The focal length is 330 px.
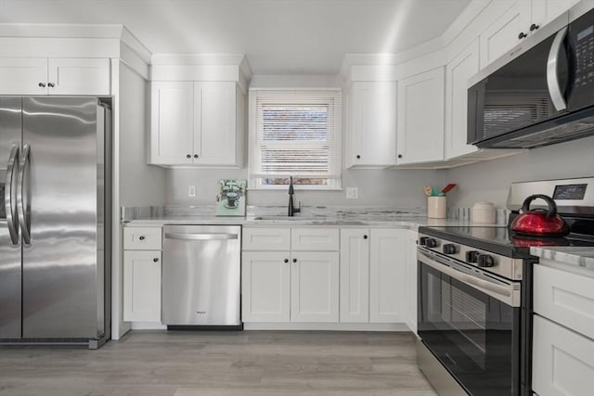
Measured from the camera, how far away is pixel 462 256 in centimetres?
159

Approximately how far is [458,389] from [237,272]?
5.56 ft

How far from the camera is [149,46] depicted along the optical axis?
2.85 m

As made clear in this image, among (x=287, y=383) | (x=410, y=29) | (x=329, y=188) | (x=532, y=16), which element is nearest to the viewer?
(x=532, y=16)

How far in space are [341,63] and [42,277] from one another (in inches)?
118

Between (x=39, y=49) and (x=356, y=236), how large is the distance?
2847 millimetres

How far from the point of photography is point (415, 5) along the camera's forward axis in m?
2.20

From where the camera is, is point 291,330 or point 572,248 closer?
point 572,248

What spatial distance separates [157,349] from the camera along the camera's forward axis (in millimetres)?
2461

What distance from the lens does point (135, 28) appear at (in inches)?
100

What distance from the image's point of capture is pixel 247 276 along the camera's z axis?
8.91 feet

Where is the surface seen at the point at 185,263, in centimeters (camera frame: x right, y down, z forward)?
(-90, 53, 269)

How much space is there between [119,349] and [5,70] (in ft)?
7.47

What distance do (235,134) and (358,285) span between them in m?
1.71

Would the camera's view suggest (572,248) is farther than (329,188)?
No

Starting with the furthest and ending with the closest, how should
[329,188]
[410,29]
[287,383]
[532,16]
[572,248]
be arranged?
[329,188] > [410,29] > [287,383] > [532,16] > [572,248]

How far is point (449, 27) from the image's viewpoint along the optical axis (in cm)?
247

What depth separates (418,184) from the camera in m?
3.34

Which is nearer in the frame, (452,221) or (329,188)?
(452,221)

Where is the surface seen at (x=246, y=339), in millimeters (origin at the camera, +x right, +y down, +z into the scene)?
(-395, 1110, 2615)

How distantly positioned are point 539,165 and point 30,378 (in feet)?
11.2

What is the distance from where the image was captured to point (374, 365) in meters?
2.22

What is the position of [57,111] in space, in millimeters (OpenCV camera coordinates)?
(-1733, -623, 2416)
